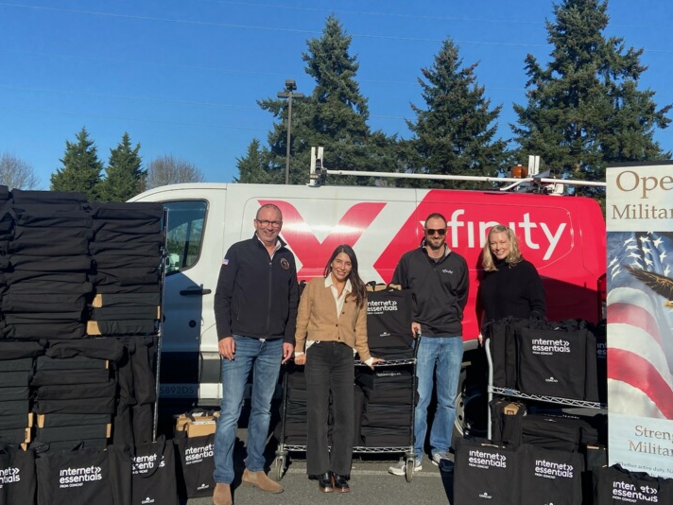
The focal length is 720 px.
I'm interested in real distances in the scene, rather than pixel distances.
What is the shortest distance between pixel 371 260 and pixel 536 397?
2.42 meters

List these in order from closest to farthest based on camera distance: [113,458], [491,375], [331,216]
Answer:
[113,458]
[491,375]
[331,216]

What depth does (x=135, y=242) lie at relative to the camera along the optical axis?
18.5 feet

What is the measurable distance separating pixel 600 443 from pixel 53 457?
3.81 m

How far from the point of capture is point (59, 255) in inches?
209

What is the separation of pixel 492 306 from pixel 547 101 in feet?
90.0

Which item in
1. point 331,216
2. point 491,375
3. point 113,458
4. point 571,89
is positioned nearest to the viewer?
point 113,458

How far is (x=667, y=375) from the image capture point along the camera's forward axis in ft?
16.1

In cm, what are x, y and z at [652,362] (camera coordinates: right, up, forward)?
(216, -75, 495)

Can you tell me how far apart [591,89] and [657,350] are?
2876 cm

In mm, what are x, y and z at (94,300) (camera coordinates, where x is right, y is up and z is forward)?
(-1835, -359, 5478)

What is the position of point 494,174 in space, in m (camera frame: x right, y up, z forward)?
(6.79, 3.35, 30.79)

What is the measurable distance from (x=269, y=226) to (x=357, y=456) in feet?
8.41

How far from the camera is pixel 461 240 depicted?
24.6ft

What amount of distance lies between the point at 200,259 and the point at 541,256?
354 cm

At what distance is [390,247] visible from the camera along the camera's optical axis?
7450 millimetres

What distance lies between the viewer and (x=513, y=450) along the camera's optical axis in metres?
5.12

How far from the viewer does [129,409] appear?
5.48 m

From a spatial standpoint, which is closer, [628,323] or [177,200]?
[628,323]

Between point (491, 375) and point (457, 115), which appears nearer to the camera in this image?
point (491, 375)

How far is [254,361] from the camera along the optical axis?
5.68 metres

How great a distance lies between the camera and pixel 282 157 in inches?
1526

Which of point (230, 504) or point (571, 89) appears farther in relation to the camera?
point (571, 89)
